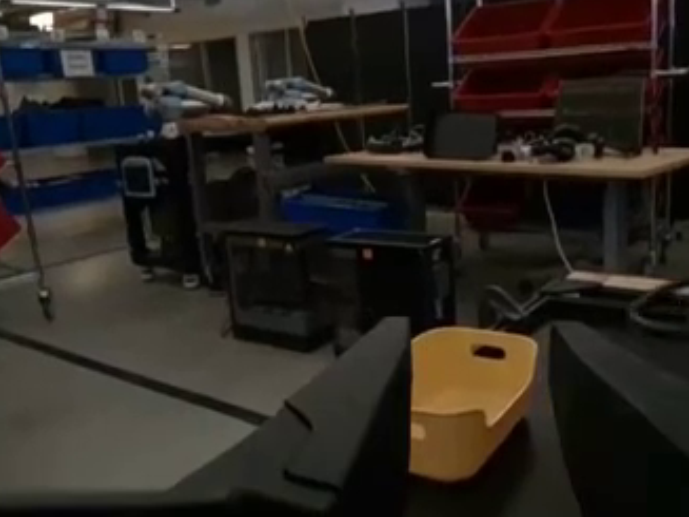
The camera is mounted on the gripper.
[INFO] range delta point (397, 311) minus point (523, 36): -85 cm
